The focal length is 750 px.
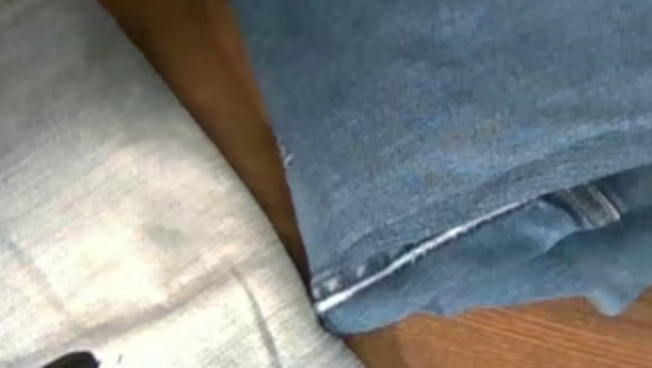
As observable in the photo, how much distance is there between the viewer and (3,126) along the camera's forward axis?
1.020ft

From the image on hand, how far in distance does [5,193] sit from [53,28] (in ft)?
0.229

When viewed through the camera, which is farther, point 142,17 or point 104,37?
point 142,17

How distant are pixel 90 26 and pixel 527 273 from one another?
205 mm

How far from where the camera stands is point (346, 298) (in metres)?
0.286

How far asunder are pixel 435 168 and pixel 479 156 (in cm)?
1.6

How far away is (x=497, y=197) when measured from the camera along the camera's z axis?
0.848 ft

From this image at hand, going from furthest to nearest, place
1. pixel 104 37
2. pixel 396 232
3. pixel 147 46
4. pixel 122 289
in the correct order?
1. pixel 147 46
2. pixel 104 37
3. pixel 122 289
4. pixel 396 232

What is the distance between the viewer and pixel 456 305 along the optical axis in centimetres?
29.1

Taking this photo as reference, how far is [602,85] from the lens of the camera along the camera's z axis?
0.836ft

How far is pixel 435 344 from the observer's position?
303mm

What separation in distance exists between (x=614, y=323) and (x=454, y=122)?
110 millimetres

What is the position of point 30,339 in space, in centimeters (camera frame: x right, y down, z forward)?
(-9.9, 5.3, 28.6)

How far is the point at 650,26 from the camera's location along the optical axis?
10.33 inches

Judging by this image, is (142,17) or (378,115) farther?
(142,17)

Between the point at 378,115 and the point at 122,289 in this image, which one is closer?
the point at 378,115

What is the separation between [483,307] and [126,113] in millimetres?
162

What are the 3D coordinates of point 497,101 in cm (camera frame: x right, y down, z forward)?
(6.2, -2.9, 26.0)

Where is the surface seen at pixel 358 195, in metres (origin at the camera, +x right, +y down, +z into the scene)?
(0.012, 0.004, 0.264)

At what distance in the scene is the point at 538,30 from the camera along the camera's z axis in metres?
0.268

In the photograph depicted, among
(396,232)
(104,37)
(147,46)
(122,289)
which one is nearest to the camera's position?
(396,232)

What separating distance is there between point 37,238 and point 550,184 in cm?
18.7

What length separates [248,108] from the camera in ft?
1.145
